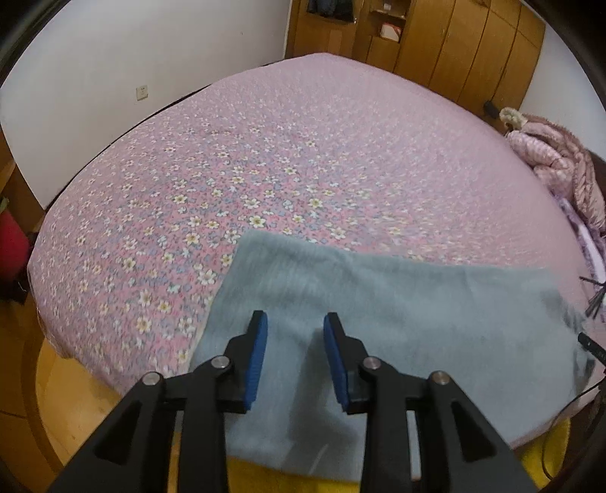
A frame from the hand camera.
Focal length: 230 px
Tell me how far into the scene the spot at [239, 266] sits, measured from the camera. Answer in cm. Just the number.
14.5
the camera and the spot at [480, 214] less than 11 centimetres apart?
no
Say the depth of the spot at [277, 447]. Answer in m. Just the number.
0.091
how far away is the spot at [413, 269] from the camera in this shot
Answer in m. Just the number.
0.161
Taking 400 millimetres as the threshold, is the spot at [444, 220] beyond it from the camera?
no
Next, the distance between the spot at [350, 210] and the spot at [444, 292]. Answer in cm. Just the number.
10.1
